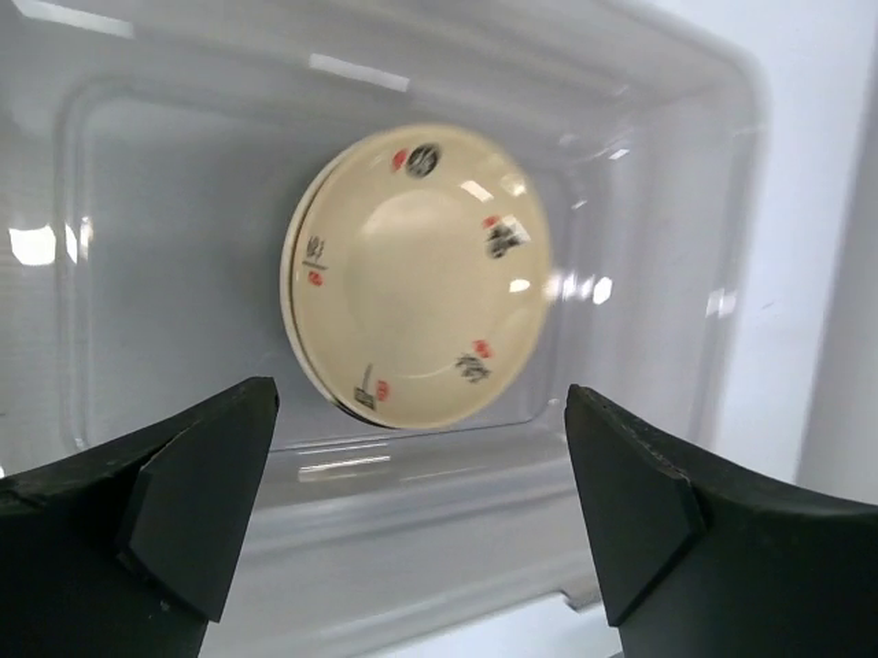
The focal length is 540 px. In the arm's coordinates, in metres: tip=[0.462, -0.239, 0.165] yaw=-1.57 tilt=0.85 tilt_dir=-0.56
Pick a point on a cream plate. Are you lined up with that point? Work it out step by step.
Cream plate: at (421, 257)
Where the gripper would land if lowered straight down: (298, 330)
Offset right in the image ≈ 0.067 m
Offset up in the image ≈ 0.031 m
Image right, in the arm's axes = (cos(yaw), sin(yaw)) = (cos(-1.57), sin(-1.57)) = (0.001, -1.000)
Image up, in the arm's axes = (-sin(yaw), cos(yaw)) = (1.000, 0.001)
Move = offset right · image right + offset up · image up = 0.067 · (0.001, -1.000) + 0.031 · (1.000, 0.001) = (0.031, -0.067) m
Target = tip + move = (0.462, -0.239) + (0.031, -0.067) = (0.493, -0.306) m
Length of the move = √(0.031² + (-0.067)²) = 0.074 m
Lined up (within 0.02 m)? 0.074 ≥ 0.02, so no
